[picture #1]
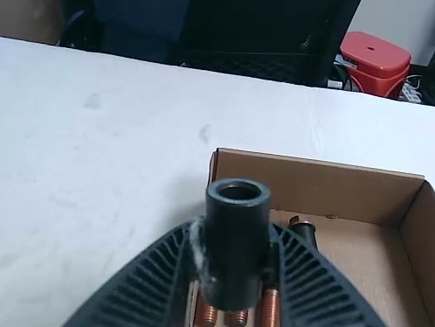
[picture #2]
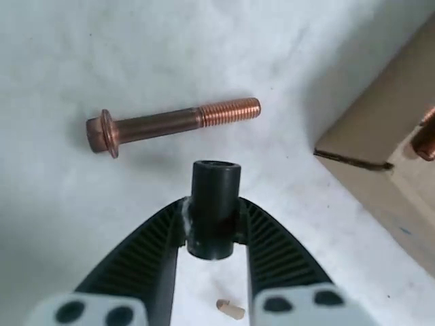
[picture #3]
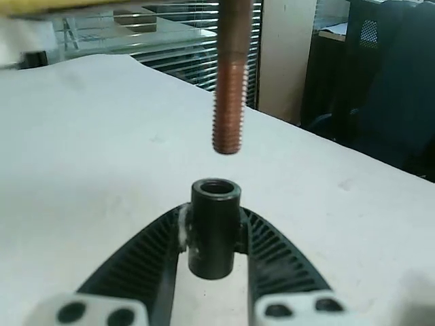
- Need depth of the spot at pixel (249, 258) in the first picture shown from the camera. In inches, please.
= 4.7
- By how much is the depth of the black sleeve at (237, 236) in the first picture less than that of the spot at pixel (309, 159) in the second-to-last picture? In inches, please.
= 1.7
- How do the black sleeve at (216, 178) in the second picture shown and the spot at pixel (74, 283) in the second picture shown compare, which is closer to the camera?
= black sleeve at (216, 178) in the second picture shown
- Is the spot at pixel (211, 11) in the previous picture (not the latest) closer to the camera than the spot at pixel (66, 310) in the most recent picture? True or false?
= False
